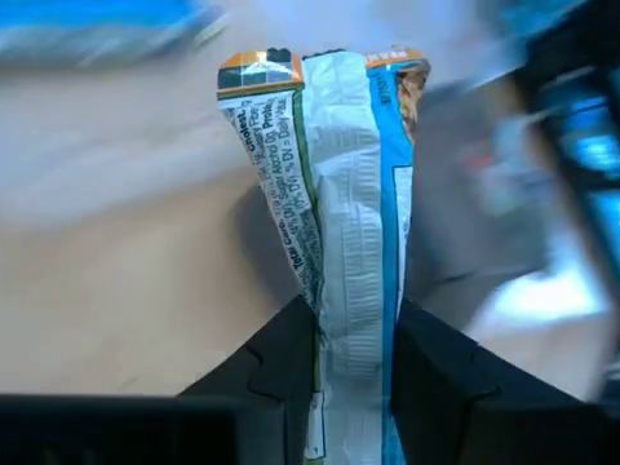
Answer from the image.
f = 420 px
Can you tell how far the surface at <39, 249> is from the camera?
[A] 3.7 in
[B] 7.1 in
[B] 7.1 in

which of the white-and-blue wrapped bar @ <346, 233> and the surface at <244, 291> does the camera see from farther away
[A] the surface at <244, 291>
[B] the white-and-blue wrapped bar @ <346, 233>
[A] the surface at <244, 291>

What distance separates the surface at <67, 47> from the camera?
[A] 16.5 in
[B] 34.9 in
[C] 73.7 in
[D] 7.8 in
[D] 7.8 in

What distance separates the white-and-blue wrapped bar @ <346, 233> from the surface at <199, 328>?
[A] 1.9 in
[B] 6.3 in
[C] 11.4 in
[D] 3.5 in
[B] 6.3 in

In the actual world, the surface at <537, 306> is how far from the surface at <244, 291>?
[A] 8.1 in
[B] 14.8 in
[B] 14.8 in

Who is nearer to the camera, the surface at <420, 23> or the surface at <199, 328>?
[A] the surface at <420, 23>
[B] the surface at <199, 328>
[B] the surface at <199, 328>

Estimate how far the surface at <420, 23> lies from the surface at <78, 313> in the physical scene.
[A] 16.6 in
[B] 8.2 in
[A] 16.6 in

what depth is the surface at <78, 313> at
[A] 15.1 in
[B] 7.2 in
[B] 7.2 in

